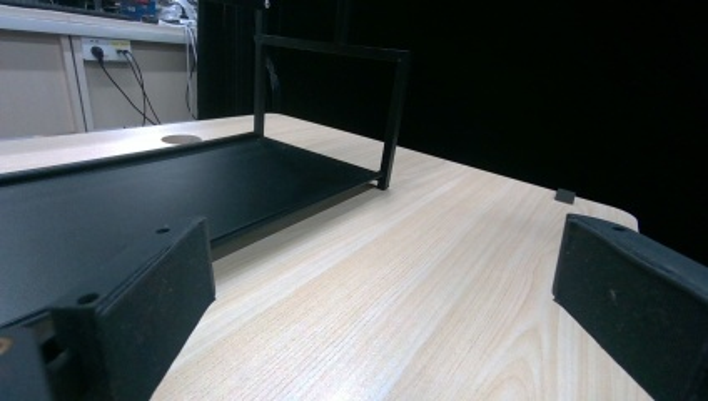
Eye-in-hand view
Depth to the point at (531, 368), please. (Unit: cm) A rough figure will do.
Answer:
18 cm
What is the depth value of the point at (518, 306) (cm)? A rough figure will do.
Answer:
23 cm
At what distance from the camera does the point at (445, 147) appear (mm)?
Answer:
1110 mm
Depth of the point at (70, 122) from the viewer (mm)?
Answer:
1353 mm
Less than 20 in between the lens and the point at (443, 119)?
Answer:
no
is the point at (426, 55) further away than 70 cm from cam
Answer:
yes
